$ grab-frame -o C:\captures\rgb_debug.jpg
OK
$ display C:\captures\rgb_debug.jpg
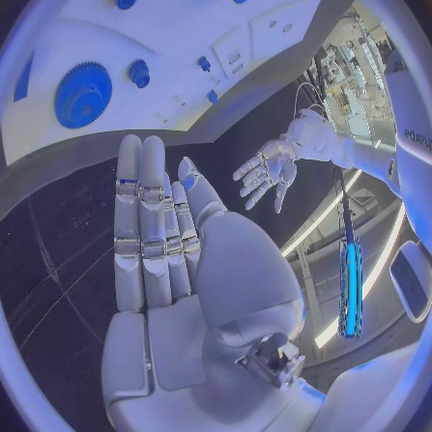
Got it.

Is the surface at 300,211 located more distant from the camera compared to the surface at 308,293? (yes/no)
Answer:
No.
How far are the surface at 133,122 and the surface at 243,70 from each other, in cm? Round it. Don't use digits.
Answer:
Twenty-five centimetres.
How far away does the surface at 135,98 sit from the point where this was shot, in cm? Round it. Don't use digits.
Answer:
Thirteen centimetres.
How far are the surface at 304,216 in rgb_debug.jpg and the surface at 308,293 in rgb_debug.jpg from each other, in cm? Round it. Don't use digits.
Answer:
One hundred sixty centimetres.
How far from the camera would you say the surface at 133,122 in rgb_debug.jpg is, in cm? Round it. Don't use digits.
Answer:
Seventeen centimetres.
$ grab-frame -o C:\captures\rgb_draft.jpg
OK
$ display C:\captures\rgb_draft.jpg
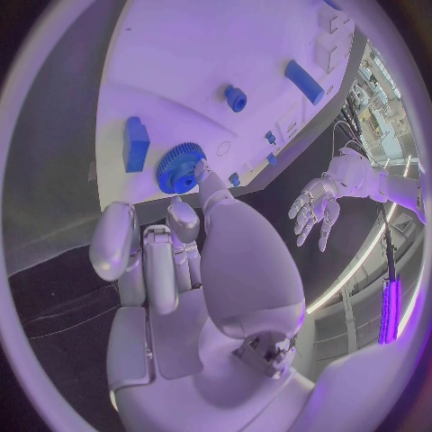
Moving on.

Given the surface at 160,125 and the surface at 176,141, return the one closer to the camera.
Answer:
The surface at 160,125.
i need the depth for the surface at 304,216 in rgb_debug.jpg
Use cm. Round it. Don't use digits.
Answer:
One hundred twenty-five centimetres.
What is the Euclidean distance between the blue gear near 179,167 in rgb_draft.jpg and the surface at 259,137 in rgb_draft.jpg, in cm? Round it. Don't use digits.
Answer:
Fifteen centimetres.
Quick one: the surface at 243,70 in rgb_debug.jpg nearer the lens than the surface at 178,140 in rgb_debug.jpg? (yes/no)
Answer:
Yes.
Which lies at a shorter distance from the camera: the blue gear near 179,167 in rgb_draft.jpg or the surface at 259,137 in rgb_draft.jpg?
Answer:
The blue gear near 179,167 in rgb_draft.jpg.
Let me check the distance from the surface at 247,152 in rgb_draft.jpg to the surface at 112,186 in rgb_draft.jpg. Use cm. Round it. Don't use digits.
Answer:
Twenty-one centimetres.
